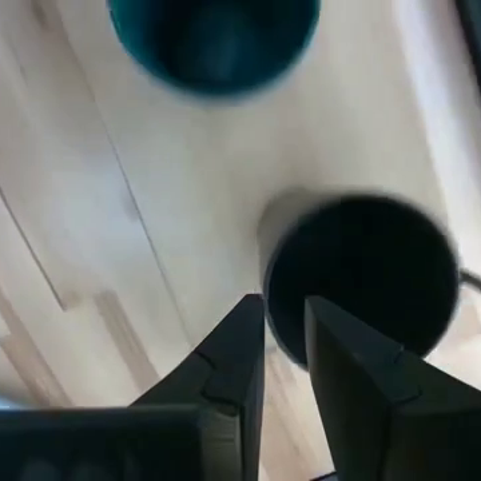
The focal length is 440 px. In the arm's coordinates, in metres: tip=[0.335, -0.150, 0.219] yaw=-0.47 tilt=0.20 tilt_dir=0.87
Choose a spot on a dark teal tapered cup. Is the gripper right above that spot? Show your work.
Dark teal tapered cup: pixel (218, 47)
Where the gripper would land: (257, 222)
Error right in the picture ≈ -0.024 m
Error up in the picture ≈ 0.110 m
Picture right, in the arm's axes = (cos(yaw), sin(yaw)) = (cos(-0.47), sin(-0.47)) = (0.892, -0.453)
Picture up, in the arm's axes = (-sin(yaw), cos(yaw)) = (0.453, 0.892)
Move = error right · picture right + error up · picture up = -0.024 · (0.892, -0.453) + 0.110 · (0.453, 0.892) = (0.028, 0.109) m
Goal = tip + move = (0.335, -0.150) + (0.028, 0.109) = (0.363, -0.041) m
Distance to move = √(0.028² + 0.109²) = 0.113 m
Lined up (within 0.02 m)? 0.113 ≥ 0.02, so no
